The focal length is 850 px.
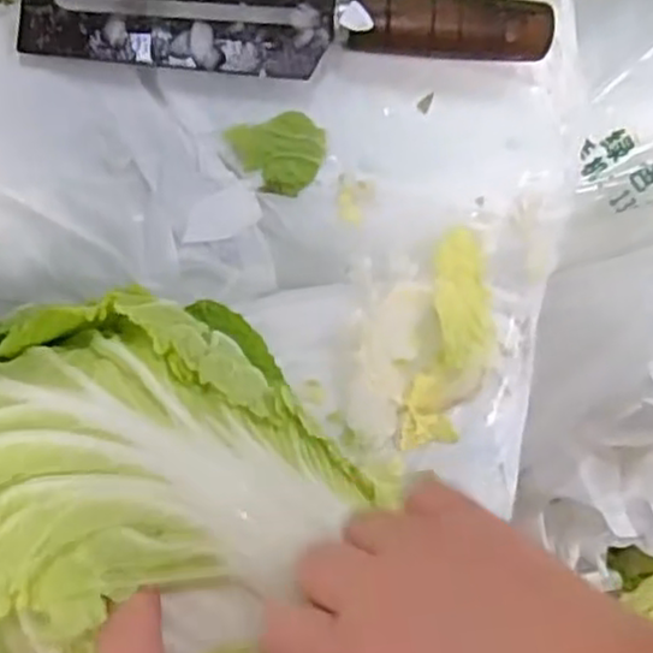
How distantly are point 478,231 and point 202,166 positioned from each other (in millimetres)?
145

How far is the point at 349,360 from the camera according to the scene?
44.1cm

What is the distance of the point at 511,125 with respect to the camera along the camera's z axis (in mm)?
443

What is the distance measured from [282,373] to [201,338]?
0.084 meters

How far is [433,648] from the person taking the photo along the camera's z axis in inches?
10.10

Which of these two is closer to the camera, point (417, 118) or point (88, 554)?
point (88, 554)

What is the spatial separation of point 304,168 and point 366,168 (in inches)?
1.23

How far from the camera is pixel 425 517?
0.287 metres

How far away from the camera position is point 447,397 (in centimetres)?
45.6

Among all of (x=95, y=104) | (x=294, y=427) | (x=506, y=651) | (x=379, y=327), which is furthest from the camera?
(x=379, y=327)

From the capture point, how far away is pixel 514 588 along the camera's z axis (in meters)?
0.259

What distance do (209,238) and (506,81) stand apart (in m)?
0.171

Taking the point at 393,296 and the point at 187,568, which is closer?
the point at 187,568

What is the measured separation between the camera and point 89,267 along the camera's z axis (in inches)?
16.53

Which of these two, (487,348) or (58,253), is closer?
(58,253)

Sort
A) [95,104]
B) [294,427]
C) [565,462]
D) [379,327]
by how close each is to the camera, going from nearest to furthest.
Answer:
[294,427]
[95,104]
[379,327]
[565,462]

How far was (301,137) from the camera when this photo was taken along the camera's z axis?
1.377 ft

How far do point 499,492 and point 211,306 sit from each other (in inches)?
7.71

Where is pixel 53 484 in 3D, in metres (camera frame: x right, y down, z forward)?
(-0.096, 0.055, 0.294)

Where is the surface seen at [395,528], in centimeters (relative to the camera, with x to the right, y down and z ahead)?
(2.3, 6.8, 28.9)

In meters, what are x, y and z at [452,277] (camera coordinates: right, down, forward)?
(0.066, -0.026, 0.447)

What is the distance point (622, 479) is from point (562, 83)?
28.8 cm

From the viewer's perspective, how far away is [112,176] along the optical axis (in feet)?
1.353
